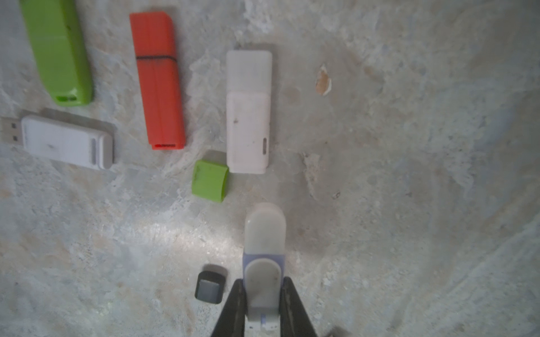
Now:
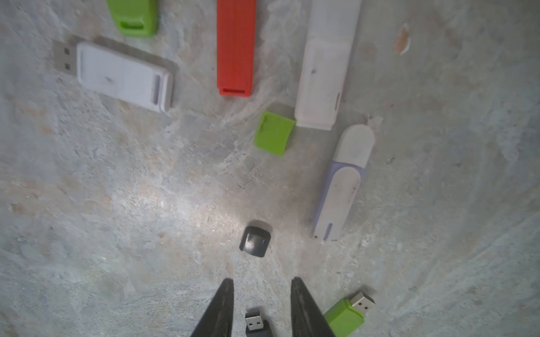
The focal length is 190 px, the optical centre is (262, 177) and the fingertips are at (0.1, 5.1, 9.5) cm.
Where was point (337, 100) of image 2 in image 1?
[264, 145]
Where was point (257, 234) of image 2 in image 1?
[210, 280]
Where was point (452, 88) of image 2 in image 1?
[384, 121]
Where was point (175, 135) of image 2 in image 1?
[120, 188]
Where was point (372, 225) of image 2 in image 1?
[331, 263]
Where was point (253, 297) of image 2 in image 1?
out of view
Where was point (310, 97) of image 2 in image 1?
[237, 145]
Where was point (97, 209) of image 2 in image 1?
[56, 263]
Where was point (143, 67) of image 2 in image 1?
[79, 133]
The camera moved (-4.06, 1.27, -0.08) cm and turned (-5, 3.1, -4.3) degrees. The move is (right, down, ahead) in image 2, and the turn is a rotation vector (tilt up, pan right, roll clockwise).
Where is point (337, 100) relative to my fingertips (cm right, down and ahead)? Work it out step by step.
Same point in image 1: (264, 145)
Lens distortion: small
Corrected for the turn = (264, 145) rotated by (5, -3.1, 4.3) degrees = (257, 127)
Shift in x = 257 − 337 = -80 px
Pixels from centre = 257 − 262 = -5 px
Depth = (focal length × move right − pixels from centre × move ahead) ÷ shift = (190 × (-4.06) − (-5) × (-0.08)) ÷ (-80) = (-771.4 − 0.4) ÷ (-80) = -771.8 ÷ (-80) = 9.6 cm
Right of the camera ≈ 3.8 cm
Down from the camera ≈ -3.7 cm
Offset = (right, down, depth) − fingertips = (3.8, -3.7, 9.6) − (0.1, 5.1, 9.5) = (3.7, -8.8, 0.1) cm
Would closing now pinch that exact spot? no
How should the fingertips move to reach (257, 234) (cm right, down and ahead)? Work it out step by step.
Same point in image 1: (210, 280)
Lens distortion: small
Corrected for the turn = (210, 280) rotated by (5, -3.1, 4.3) degrees = (194, 257)
Shift in x = 194 − 257 = -63 px
Pixels from centre = 194 − 262 = -68 px
Depth = (focal length × move right − pixels from centre × move ahead) ÷ shift = (190 × (-4.06) − (-68) × (-0.08)) ÷ (-63) = (-771.4 − 5.44) ÷ (-63) = -776.84 ÷ (-63) = 12.3 cm
Right of the camera ≈ -0.3 cm
Down from the camera ≈ 3.4 cm
Offset = (right, down, depth) − fingertips = (-0.3, 3.4, 12.3) − (0.1, 5.1, 9.5) = (-0.4, -1.7, 2.8) cm
Would closing now pinch that exact spot? no
